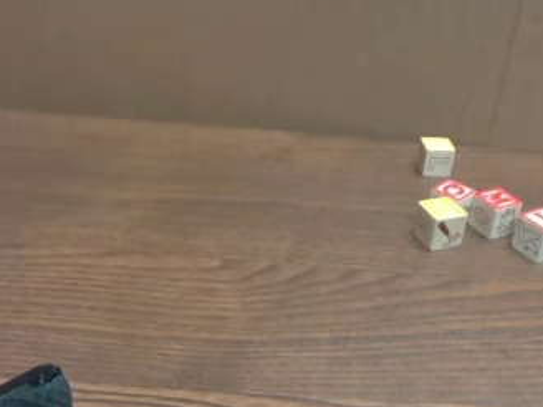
How far would I have to move to get from the spot at (374, 207) to the spot at (101, 248) in a straight line?
Options: 45.1 cm | 90.9 cm | 22.4 cm
22.4 cm
For this image, is the spot at (514, 394) less than 70 cm away from the camera?
Options: Yes | No
Yes
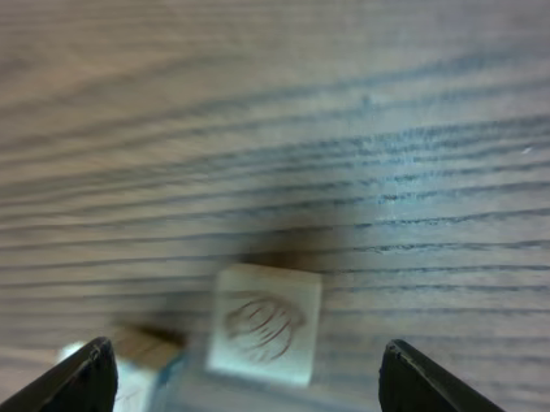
How far would I have to move to get from the spot at (144, 242) to the spot at (96, 345) in a straight line?
Options: 1.1 cm | 4.0 cm | 7.5 cm | 2.1 cm
7.5 cm
For this image, is the spot at (4, 202) less than 40 cm away from the camera?
Options: Yes | No
Yes
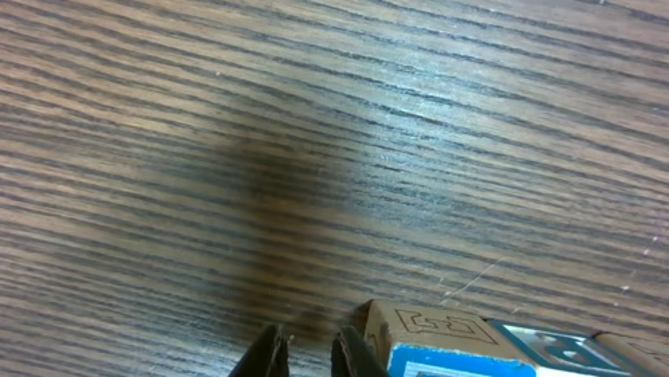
How far would I have to move to get from the spot at (664, 43) to the spot at (424, 259) in a straight line?
Options: 8.4 cm | 20.8 cm | 13.2 cm
8.4 cm
For this image, is the spot at (444, 47) less than 5 cm away from the camera?
Options: No | Yes
No
